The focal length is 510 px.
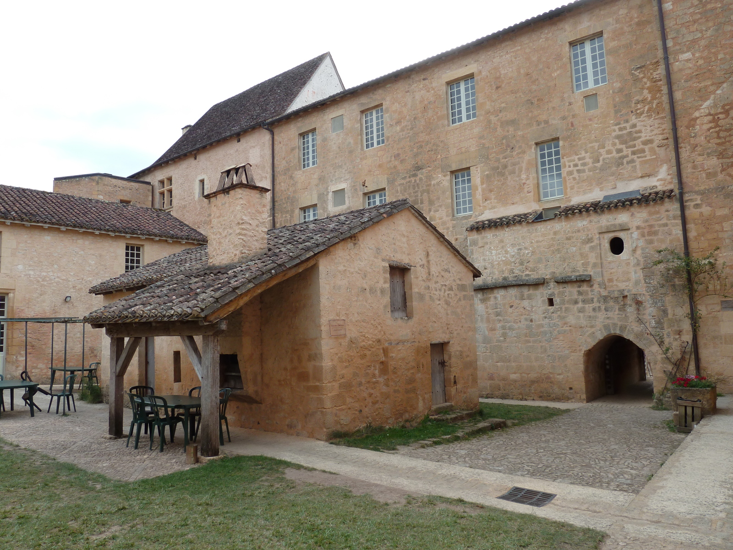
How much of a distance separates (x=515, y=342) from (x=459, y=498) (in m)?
9.59

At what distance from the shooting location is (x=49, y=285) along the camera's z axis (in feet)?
58.7

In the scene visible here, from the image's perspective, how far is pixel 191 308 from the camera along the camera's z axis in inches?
263

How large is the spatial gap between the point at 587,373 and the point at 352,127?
38.7 ft

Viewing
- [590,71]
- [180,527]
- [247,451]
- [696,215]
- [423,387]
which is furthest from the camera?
[590,71]

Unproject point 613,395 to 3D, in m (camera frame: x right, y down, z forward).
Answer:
(7.09, 3.46, 14.66)

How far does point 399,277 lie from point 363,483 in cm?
485

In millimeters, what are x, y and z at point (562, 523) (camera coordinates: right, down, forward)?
(1731, 2188, 4508)

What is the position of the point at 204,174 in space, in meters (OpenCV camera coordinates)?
(-7.62, -4.71, 24.06)

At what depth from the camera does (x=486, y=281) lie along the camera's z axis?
14898mm

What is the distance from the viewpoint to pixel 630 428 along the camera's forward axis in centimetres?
960

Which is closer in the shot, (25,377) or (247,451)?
(247,451)

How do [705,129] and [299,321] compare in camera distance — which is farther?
[705,129]

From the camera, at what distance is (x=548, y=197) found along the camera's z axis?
14.7m

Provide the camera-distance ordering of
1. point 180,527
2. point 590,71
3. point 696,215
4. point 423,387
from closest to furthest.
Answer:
point 180,527
point 423,387
point 696,215
point 590,71

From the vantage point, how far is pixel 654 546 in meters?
3.93

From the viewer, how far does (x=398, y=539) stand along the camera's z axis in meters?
4.17

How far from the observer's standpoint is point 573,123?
1420cm

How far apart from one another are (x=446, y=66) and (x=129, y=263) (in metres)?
13.9

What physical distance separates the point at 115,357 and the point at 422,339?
18.4 ft

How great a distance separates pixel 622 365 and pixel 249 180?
14.1m

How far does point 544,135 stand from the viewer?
14688 mm

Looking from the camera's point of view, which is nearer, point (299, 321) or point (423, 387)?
point (299, 321)
